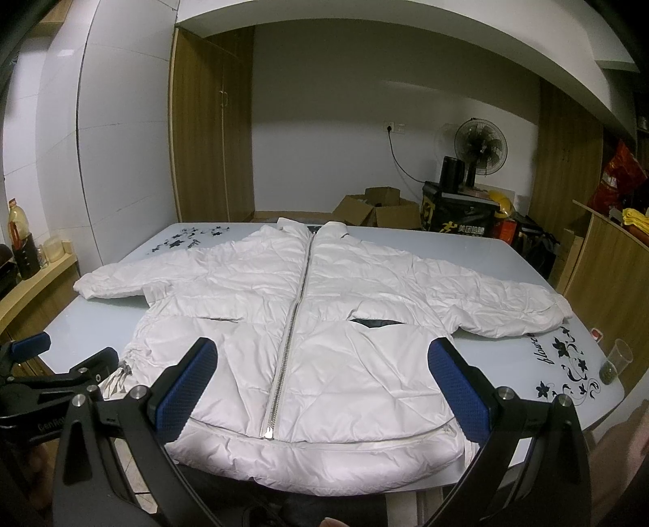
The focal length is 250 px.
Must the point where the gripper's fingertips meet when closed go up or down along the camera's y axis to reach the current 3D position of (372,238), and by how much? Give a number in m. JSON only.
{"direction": "up", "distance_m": 0.123}

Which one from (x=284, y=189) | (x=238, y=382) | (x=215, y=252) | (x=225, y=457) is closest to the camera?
(x=225, y=457)

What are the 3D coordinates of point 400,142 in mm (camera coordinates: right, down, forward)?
(601, -979, 1704)

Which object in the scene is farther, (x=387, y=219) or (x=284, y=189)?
(x=284, y=189)

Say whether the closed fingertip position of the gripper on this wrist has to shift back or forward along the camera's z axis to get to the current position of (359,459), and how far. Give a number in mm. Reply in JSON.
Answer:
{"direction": "forward", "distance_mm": 56}

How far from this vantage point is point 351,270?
52.1 cm

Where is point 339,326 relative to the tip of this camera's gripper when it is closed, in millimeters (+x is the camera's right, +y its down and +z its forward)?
(22, 46, 220)

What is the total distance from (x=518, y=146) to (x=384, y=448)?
2.50m

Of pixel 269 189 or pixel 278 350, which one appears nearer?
pixel 278 350

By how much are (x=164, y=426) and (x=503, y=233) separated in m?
2.03

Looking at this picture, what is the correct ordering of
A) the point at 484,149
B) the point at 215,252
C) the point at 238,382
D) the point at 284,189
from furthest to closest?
the point at 284,189, the point at 484,149, the point at 215,252, the point at 238,382

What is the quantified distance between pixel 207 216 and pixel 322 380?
1.29 m

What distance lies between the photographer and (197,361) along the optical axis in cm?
8.7

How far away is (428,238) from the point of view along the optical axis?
733mm

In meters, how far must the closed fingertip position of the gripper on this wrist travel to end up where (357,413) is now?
0.16

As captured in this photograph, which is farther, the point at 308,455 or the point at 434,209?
the point at 434,209

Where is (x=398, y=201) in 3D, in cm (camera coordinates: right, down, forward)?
(55.0, -48.3, 170.7)

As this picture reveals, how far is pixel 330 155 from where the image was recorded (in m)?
1.82

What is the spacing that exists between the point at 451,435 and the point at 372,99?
2.04 meters

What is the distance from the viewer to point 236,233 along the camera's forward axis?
29.86 inches

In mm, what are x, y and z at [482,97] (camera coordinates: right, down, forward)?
(1330, -1427, 1389)

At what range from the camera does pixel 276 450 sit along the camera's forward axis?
0.636 feet

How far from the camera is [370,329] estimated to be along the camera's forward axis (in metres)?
0.34

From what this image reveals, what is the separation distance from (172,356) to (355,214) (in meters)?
1.35

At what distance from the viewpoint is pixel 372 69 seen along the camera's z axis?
1450 mm

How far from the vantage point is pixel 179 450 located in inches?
6.69

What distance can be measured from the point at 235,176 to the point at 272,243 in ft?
4.06
